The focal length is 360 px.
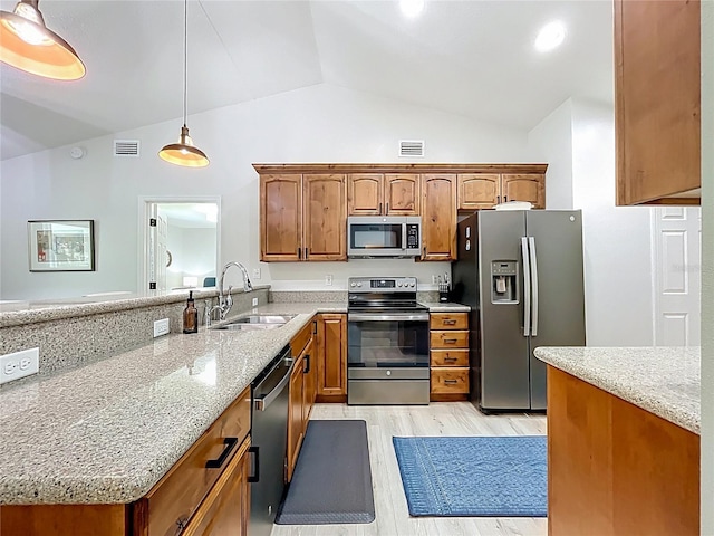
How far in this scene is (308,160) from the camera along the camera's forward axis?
158 inches

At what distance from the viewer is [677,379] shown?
99 centimetres

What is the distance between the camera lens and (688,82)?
0.70 m

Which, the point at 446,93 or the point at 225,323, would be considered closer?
the point at 225,323

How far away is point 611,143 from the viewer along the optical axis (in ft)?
10.6

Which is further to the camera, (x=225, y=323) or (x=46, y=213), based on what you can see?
(x=46, y=213)

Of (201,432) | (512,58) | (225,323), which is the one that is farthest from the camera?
(512,58)

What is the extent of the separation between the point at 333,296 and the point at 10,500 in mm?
3428

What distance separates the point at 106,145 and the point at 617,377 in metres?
4.94

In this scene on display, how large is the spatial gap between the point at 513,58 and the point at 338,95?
6.15ft

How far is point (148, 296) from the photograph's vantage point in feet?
5.74

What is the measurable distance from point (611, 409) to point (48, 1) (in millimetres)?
3705

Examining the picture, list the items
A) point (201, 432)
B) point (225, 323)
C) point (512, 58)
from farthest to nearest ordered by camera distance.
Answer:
point (512, 58), point (225, 323), point (201, 432)

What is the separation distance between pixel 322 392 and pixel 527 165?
9.90 ft

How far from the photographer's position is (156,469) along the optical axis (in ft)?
1.87

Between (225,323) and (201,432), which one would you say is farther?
(225,323)

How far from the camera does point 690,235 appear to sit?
10.5ft

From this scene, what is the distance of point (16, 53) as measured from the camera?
55.8 inches

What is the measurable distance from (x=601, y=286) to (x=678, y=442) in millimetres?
2868

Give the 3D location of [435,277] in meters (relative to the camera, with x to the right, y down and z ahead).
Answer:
(0.88, 0.11, 3.97)

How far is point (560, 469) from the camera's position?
4.18 feet

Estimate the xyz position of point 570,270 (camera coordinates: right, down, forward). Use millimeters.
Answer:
(1841, 24, 3070)

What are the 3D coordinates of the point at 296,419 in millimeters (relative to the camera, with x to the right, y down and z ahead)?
(-361, 897, 2115)
